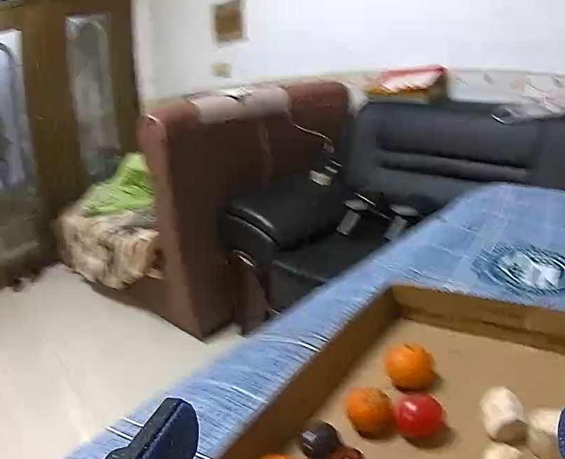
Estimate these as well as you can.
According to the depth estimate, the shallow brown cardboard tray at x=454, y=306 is 0.4m from the camera.
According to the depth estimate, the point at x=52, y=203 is 3.0m from the camera.
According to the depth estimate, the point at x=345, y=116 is 2.0m from the camera.
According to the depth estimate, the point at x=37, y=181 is 2.9m from the camera.
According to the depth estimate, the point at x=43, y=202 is 2.9m from the camera.
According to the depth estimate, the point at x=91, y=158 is 3.2m from the camera.
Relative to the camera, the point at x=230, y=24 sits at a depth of 2.5m.
